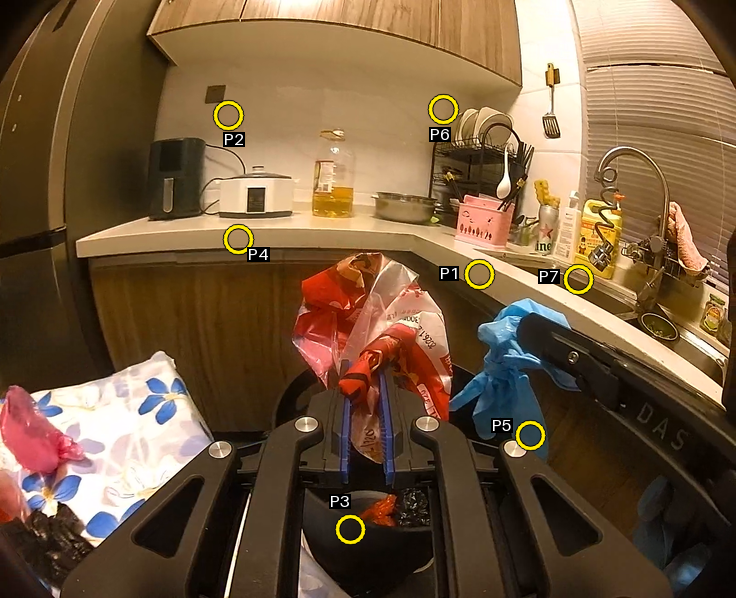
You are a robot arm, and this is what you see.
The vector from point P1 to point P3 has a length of 448 mm.
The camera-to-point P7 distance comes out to 663 mm.
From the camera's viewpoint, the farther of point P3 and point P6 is point P6.
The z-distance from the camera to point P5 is 139 mm.
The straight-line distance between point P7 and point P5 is 755 mm.
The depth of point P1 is 481 mm.
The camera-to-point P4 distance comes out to 629 mm.
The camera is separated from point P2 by 918 mm.
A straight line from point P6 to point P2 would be 1018 mm long.
